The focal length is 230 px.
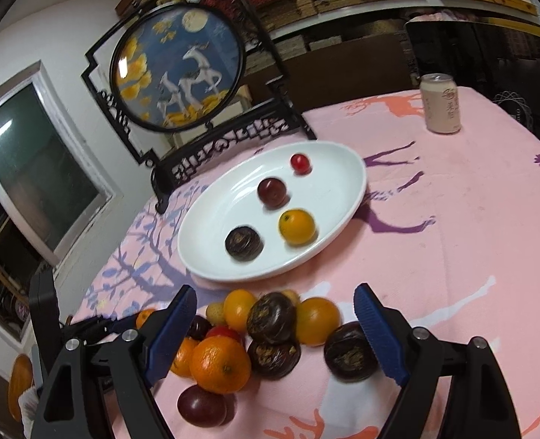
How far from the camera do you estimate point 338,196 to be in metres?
0.264

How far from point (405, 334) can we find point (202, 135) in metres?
0.513

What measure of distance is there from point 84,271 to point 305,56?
62.87 inches

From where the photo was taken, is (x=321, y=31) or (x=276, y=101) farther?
(x=321, y=31)

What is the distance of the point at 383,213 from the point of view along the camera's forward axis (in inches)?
8.74

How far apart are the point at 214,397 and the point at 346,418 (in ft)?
0.314

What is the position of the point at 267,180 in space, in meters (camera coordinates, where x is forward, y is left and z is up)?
(0.289, 0.004, 0.049)

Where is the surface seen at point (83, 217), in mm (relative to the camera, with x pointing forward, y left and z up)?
(1035, 1110, 20)

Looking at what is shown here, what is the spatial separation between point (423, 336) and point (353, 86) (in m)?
1.134

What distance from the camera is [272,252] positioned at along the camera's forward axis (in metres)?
0.245

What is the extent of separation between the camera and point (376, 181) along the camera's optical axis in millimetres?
260

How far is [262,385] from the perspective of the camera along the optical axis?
149 millimetres

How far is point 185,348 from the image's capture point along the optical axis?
0.552ft

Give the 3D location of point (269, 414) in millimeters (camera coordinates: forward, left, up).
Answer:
(127, 2, -146)

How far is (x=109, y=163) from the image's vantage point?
1.108 m

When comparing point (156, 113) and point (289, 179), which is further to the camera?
point (156, 113)

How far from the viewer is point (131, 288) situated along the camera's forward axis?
13.05 inches

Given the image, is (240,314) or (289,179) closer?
(240,314)

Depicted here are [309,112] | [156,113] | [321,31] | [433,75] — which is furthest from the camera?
[321,31]

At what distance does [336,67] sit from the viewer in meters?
0.882

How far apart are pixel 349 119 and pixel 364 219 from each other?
303 mm

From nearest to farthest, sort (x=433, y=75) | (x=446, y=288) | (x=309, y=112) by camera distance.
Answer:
(x=446, y=288) < (x=433, y=75) < (x=309, y=112)

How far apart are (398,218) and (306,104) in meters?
1.041
